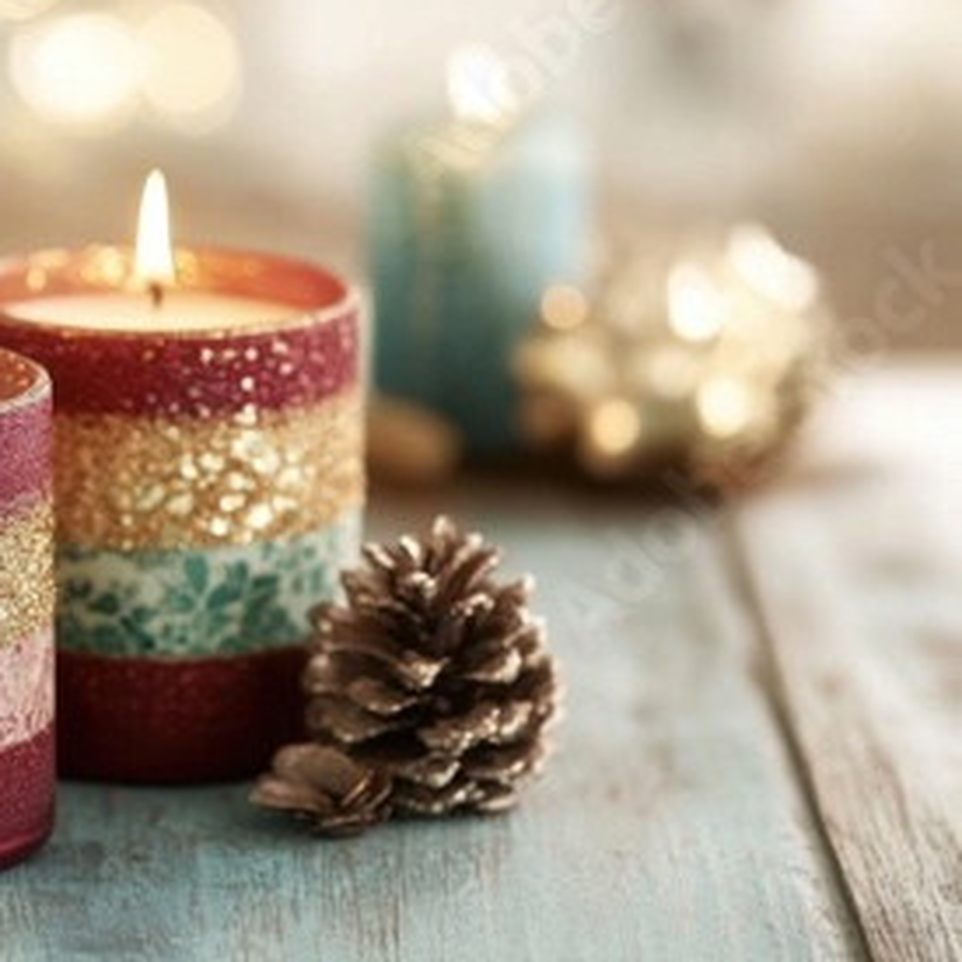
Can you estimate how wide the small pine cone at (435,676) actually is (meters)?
0.05
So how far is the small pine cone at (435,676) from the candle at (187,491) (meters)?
0.06
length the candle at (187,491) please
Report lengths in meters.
0.12
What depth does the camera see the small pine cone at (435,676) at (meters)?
0.94
